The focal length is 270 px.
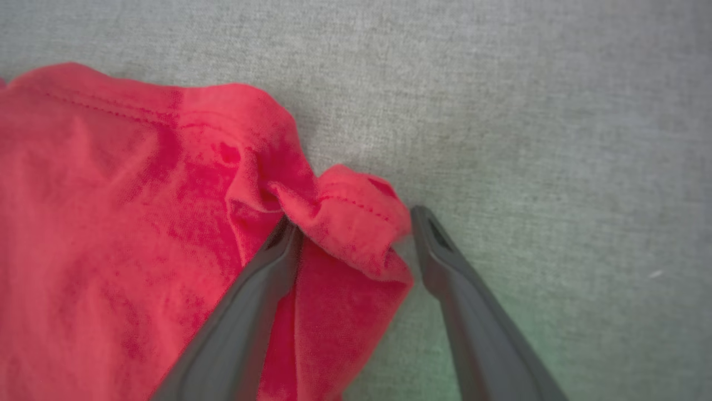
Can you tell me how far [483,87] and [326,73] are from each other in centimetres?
6.2

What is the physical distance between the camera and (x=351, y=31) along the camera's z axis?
0.370ft

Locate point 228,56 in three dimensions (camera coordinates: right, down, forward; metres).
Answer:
(-0.056, -0.063, 0.120)

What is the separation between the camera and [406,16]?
0.109 metres

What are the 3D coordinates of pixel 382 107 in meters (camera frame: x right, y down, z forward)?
(0.011, -0.036, 0.110)

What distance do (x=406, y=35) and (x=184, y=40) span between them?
10.0cm

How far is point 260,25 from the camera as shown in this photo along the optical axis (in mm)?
119

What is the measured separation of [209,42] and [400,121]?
3.73 inches

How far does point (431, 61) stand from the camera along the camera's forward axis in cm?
10.7

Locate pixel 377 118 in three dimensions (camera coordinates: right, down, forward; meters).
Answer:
(0.009, -0.032, 0.110)

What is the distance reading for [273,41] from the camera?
118mm

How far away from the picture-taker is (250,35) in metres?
0.120

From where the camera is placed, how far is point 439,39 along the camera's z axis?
0.349 feet

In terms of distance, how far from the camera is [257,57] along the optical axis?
11.9 centimetres

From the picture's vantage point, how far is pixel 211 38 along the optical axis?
12.2 cm

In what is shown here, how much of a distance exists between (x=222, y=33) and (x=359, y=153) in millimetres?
85
